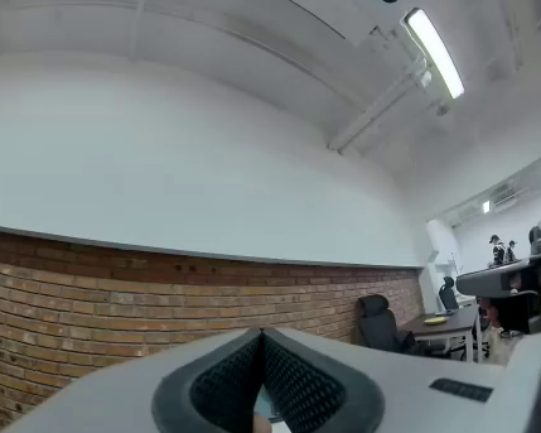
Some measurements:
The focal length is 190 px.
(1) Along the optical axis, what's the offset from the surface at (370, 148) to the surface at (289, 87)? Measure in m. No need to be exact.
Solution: -0.8 meters
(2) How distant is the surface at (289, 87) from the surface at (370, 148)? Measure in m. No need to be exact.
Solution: 1.5 meters
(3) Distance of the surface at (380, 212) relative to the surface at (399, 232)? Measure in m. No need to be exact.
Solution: 0.5 meters
